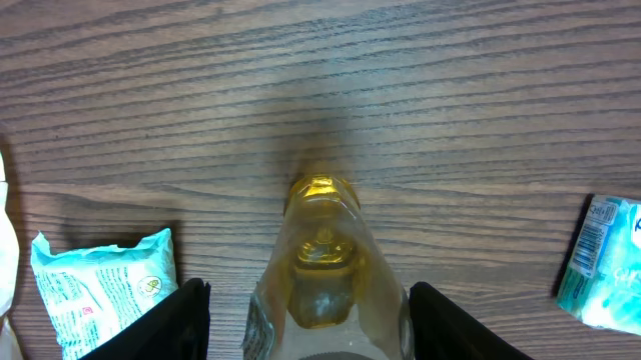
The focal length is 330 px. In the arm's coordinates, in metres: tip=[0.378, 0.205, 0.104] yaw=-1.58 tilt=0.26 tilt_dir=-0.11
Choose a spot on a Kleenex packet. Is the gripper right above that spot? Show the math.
Kleenex packet: at (599, 291)
Going straight down, the gripper lands at: (316, 297)
Error right in the picture ≈ 0.163 m
Error up in the picture ≈ -0.043 m
Picture right, in the arm's axes = (cos(yaw), sin(yaw)) = (cos(-1.58), sin(-1.58)) = (-0.009, -1.000)
Picture up, in the arm's axes = (-sin(yaw), cos(yaw)) = (1.000, -0.009)
Move = error right × picture right + error up × picture up = 0.163 × (-0.009, -1.000) + (-0.043) × (1.000, -0.009) = (-0.044, -0.163) m
Goal = tip + move = (0.378, 0.205) + (-0.044, -0.163) = (0.334, 0.042) m
Distance to move = √((-0.044)² + (-0.163)²) = 0.169 m
Lined up (within 0.02 m)? 0.169 ≥ 0.02, so no
